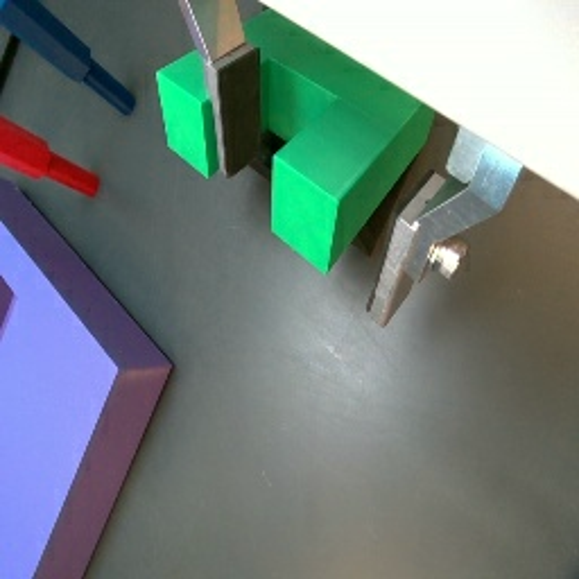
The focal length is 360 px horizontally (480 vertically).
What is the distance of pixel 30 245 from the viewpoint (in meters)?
0.256

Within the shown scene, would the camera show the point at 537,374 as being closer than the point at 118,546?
Yes

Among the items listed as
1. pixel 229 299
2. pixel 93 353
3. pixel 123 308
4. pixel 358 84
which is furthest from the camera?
pixel 123 308

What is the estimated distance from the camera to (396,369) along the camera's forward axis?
7.93 inches

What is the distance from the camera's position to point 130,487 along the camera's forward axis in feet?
0.855

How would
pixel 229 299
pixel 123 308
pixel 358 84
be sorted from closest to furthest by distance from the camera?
pixel 358 84 < pixel 229 299 < pixel 123 308

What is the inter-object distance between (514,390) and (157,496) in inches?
9.13

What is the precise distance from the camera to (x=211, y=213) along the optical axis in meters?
0.255

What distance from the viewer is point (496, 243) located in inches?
7.42

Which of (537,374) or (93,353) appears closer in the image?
(537,374)

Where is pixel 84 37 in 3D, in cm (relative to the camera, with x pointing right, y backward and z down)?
(-18.2, -32.2, -17.6)

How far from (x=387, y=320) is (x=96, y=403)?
0.175m

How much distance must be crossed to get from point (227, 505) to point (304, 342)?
96 mm

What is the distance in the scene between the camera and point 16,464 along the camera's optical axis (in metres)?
0.230

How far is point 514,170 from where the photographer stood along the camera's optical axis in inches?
3.18

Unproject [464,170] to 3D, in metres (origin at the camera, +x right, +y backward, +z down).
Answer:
(0.048, -0.093, -0.024)

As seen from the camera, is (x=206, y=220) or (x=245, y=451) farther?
(x=206, y=220)

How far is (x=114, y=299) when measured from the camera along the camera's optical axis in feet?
0.894

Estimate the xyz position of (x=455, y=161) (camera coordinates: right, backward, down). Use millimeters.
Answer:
(47, -95, -26)

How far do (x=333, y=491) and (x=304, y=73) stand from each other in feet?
0.565

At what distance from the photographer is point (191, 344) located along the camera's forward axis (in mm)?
252

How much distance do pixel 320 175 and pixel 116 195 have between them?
8.71 inches

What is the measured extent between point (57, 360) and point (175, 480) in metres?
0.098
